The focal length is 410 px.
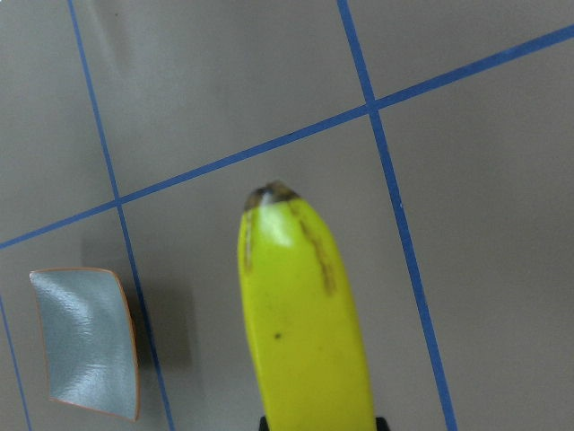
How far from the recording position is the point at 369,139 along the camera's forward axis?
42.1 centimetres

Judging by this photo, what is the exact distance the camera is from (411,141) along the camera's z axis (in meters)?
0.401

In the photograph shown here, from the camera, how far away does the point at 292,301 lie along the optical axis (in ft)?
0.375

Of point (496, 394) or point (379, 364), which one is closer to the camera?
point (496, 394)

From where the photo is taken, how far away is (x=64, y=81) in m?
0.648

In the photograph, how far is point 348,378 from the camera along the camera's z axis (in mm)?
116

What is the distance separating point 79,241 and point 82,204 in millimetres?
64

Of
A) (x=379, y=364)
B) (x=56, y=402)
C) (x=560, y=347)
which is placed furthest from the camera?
(x=56, y=402)

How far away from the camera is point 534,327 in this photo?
36.6 cm

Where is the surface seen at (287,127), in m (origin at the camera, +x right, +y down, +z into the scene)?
(0.000, -0.097, 0.465)

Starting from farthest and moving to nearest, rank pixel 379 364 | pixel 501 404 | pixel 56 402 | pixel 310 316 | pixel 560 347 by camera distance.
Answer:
pixel 56 402 > pixel 379 364 > pixel 501 404 > pixel 560 347 > pixel 310 316

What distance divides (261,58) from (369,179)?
187mm

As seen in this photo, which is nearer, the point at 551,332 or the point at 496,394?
the point at 551,332

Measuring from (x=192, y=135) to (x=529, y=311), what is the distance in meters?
0.421

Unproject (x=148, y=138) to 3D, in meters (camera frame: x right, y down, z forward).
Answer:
(-0.192, -0.104, 0.572)

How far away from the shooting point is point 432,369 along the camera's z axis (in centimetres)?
41.4

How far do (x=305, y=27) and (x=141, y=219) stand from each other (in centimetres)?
34.5

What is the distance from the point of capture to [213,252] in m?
0.537

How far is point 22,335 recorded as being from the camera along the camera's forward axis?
2.588 feet

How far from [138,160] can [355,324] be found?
0.531 metres

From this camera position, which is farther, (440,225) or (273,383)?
(440,225)

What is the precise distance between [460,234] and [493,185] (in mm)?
53

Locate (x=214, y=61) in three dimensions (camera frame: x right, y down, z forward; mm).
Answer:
(-88, -186, 504)
